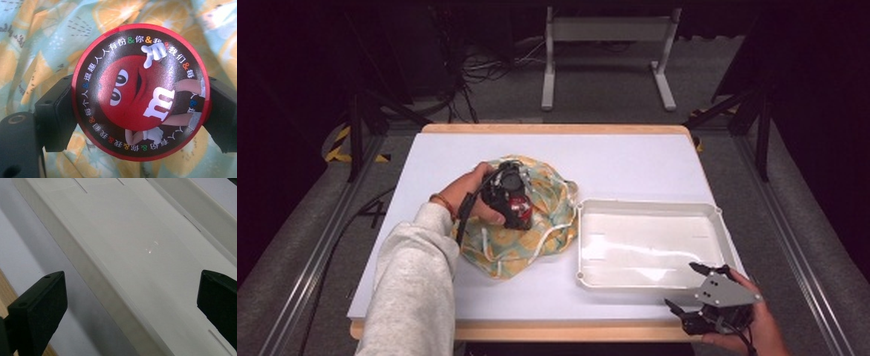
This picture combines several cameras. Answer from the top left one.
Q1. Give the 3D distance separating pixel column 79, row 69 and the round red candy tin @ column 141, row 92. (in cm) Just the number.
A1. 3.3

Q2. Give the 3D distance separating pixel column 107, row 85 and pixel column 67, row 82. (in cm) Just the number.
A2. 2.7

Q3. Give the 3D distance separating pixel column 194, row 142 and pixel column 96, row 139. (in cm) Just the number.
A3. 7.9

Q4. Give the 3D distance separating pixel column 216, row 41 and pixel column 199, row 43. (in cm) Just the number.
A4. 3.6

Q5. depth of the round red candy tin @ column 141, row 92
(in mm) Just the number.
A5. 79

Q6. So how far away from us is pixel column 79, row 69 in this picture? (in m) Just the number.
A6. 0.083

